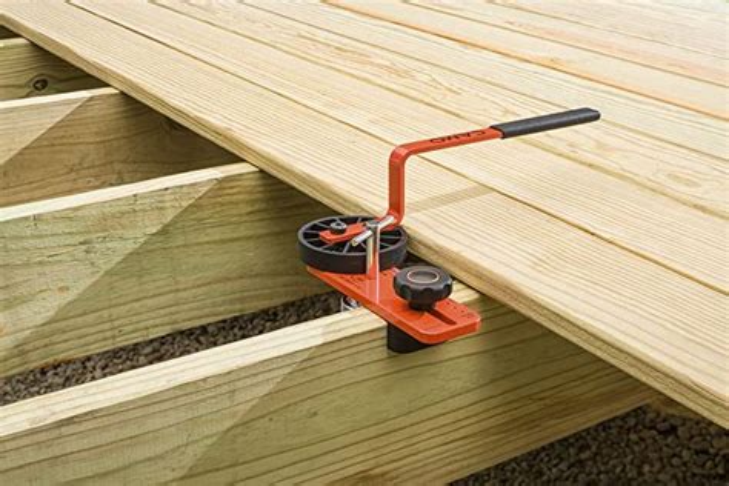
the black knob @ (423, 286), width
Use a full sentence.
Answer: The real width of the black knob @ (423, 286) is roughly 0.05 m.
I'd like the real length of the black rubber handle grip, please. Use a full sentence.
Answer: At full length, the black rubber handle grip measures close to 0.11 m.
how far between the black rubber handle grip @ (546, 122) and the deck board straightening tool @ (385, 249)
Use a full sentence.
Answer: Measured in 3D, the distance from the black rubber handle grip @ (546, 122) to the deck board straightening tool @ (385, 249) is 0.29 m.
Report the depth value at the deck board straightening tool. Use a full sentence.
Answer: From the viewpoint of this photo, the deck board straightening tool is 1.63 m away.
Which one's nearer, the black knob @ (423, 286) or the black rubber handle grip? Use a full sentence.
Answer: Between the black knob @ (423, 286) and the black rubber handle grip, the one more in the foreground is the black knob.
